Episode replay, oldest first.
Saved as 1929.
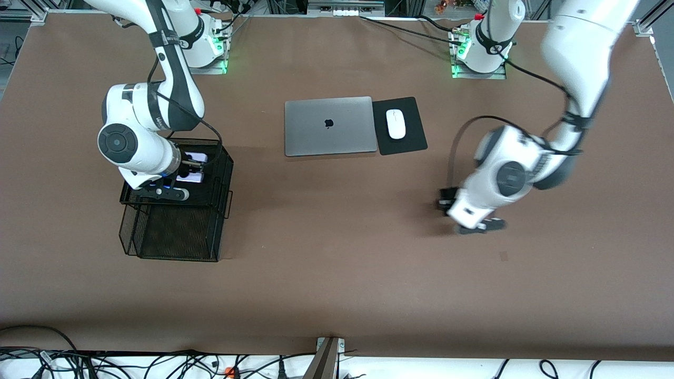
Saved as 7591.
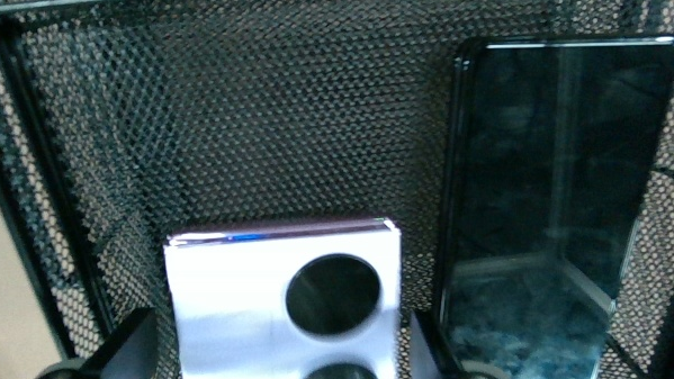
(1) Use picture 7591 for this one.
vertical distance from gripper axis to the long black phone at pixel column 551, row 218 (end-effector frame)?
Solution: 1.6 in up.
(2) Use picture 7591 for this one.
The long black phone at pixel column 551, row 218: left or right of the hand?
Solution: Right.
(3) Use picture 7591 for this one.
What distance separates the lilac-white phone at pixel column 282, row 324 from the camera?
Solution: 6.1 in.
